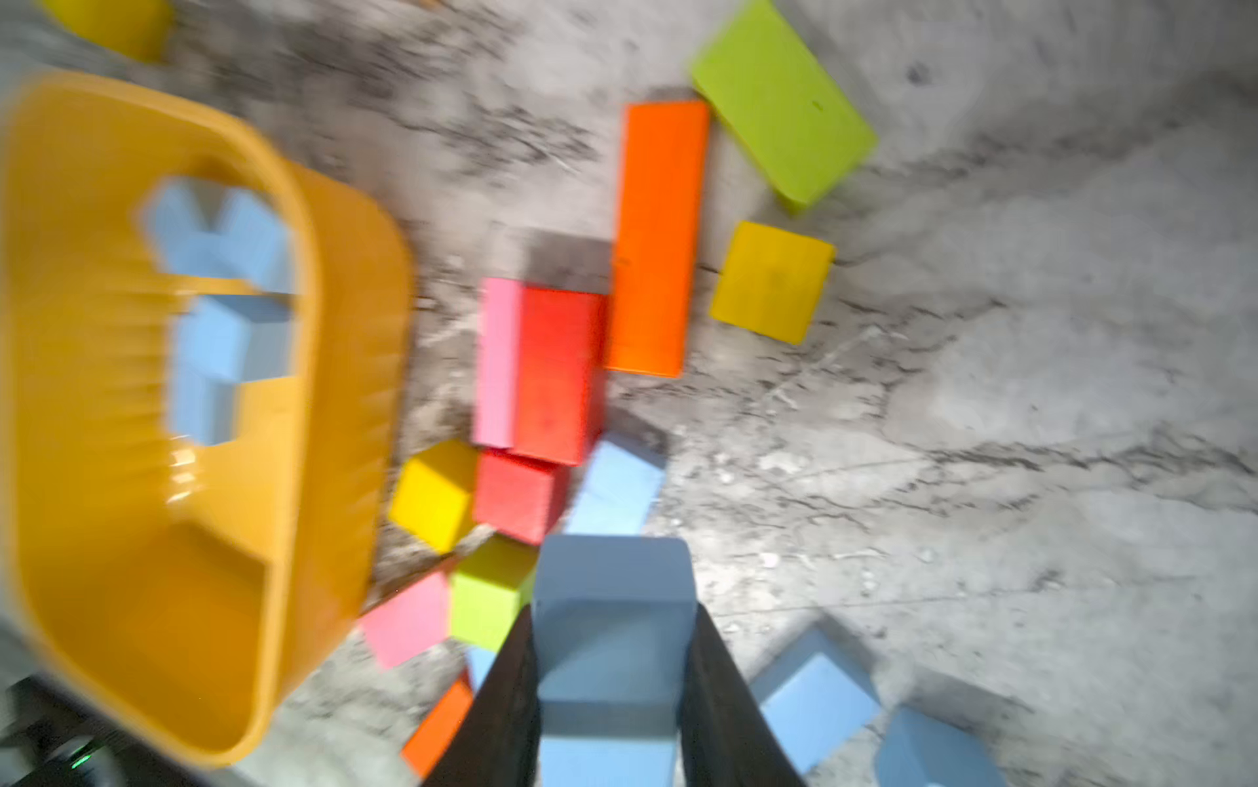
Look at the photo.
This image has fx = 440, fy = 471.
[request] If the column index for the blue block located at (x=814, y=692) were accidentally copied from the red block located at (x=521, y=487), would it be too small or too large, with columns numbered left to right?
[reply] too small
[request] To drag a selection box from the center of the yellow cube located at (x=775, y=271) to the center of the blue block located at (x=814, y=692) in top-origin pixel coordinates, would the y displacement be positive or negative?
[reply] positive
[request] A hand sweeping in sideways from the left side of the frame would come level with which one first, the blue block located at (x=814, y=692) or the red block located at (x=521, y=487)?
[reply] the red block
[request] For a loop over y counting down from height-1 in top-left-origin pixel coordinates, which is reached first, the yellow cube located at (x=775, y=271) or the red block located at (x=521, y=487)?
[reply] the red block
